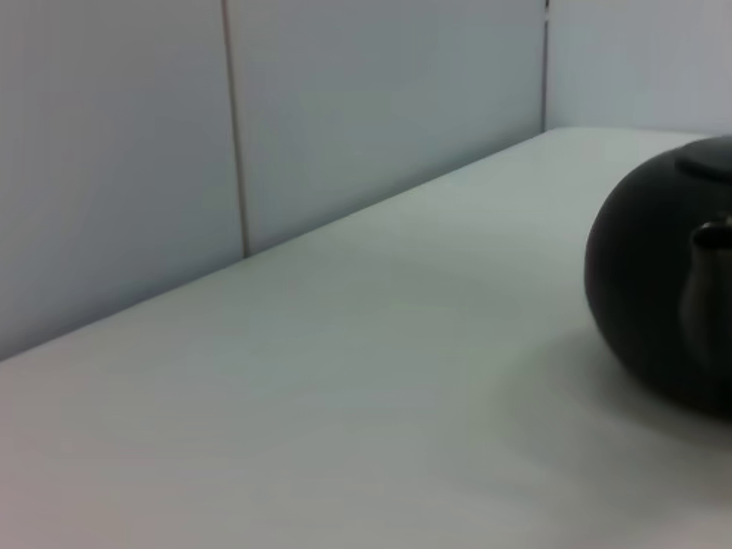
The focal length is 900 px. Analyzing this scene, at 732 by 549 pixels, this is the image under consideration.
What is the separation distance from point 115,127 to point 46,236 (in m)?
0.064

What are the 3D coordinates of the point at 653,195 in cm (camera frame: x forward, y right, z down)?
(33.1, 10.4, -2.9)

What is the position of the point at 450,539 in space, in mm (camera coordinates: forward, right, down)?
(274, 25, 80)

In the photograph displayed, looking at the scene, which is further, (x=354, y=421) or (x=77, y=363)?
(x=77, y=363)

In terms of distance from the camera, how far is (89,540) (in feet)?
0.921

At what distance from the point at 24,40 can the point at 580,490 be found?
29.4cm

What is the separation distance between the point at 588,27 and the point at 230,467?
59.0 centimetres

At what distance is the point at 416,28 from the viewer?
0.632m

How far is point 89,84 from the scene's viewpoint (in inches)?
16.59

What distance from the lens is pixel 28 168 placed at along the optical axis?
0.404 meters

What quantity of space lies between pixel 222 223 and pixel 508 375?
0.686 feet

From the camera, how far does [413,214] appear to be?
1.961ft

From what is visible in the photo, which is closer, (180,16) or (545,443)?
(545,443)

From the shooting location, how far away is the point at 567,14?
785 mm

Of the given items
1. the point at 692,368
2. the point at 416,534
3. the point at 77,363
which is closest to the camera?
the point at 416,534

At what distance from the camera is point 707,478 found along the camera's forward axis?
0.982 ft

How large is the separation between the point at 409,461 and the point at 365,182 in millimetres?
327

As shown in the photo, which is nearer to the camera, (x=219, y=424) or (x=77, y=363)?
(x=219, y=424)

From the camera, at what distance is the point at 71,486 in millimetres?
309

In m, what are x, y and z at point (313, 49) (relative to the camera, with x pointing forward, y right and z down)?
(0.547, -0.032, -0.138)

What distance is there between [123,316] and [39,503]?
0.533 ft

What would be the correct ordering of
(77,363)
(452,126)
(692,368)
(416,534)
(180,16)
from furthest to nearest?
(452,126)
(180,16)
(77,363)
(692,368)
(416,534)

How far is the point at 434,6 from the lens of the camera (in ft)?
2.114
